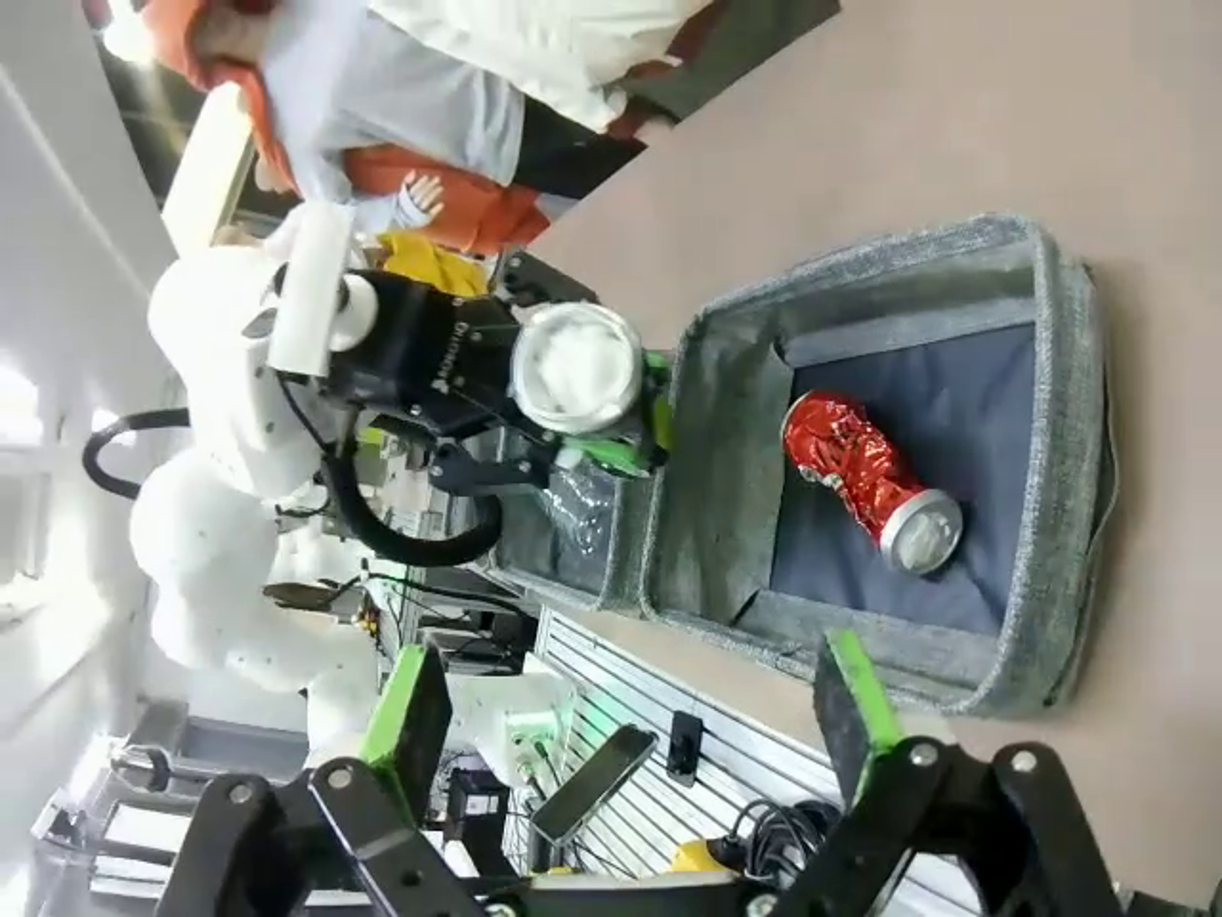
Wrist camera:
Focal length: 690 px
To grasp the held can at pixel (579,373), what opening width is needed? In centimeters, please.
5.6 cm
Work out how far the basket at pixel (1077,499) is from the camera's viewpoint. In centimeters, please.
24.2 cm
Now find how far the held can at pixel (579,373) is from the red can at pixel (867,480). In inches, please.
7.1 in
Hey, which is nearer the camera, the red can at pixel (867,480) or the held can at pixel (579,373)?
the held can
